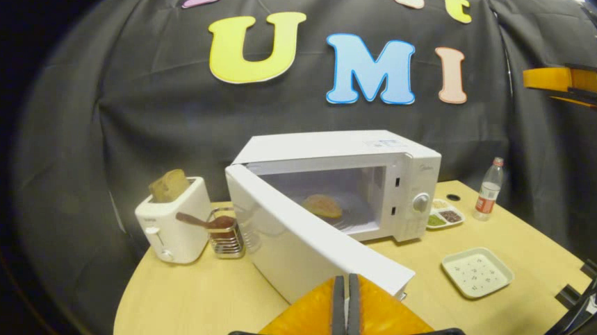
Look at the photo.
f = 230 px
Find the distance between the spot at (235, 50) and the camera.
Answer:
around 65.9 cm
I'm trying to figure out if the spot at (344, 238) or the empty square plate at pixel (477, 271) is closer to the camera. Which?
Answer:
the spot at (344, 238)
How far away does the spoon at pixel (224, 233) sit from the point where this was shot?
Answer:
around 49.7 cm
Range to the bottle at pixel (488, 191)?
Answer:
around 49.3 cm
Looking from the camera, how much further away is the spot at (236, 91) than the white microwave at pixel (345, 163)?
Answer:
around 27.8 cm
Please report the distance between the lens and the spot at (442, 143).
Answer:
around 82.0 cm
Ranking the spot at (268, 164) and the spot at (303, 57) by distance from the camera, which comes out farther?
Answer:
the spot at (303, 57)
